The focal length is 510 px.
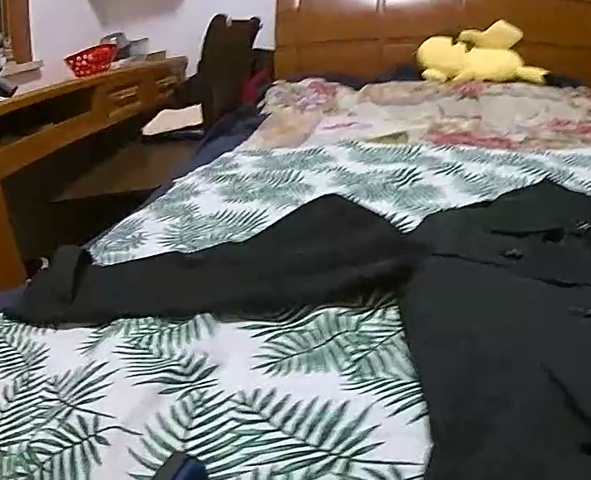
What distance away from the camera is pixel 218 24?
1.306 meters

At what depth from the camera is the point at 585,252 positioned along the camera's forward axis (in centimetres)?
50.1

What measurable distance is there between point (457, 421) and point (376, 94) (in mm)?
1493

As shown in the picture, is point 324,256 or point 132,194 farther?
point 132,194

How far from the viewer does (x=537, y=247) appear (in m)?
0.525

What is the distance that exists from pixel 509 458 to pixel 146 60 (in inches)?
83.77

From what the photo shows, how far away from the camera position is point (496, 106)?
4.875ft

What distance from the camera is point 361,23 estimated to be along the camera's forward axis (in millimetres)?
1883

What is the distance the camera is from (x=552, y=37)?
1.721 meters

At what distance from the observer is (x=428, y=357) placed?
351 mm

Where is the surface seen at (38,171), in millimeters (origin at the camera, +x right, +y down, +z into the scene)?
(-760, -217, 1344)

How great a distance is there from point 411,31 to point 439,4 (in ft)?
0.518

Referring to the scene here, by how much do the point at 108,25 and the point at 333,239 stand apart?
7.097ft

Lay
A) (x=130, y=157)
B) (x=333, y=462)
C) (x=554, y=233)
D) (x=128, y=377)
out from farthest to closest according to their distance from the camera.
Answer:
1. (x=130, y=157)
2. (x=554, y=233)
3. (x=128, y=377)
4. (x=333, y=462)

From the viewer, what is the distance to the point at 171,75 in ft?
6.649

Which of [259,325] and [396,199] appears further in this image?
[396,199]

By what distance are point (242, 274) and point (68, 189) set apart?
3.794 feet

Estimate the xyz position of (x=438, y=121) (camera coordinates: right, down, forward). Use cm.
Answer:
(38.6, -34.2, 136.8)

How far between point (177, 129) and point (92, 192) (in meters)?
0.406

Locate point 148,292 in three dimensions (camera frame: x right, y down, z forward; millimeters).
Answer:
(-153, 49, 509)

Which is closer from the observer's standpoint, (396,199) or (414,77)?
(396,199)

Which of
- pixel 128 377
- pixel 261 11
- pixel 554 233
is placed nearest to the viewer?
pixel 128 377

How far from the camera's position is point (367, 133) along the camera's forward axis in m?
1.235
